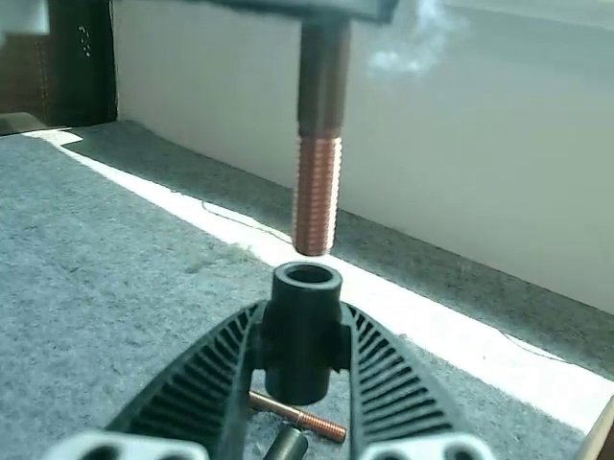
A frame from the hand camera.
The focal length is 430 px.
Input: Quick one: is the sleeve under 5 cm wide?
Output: yes
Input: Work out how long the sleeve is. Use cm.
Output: 4.0 cm, roughly.
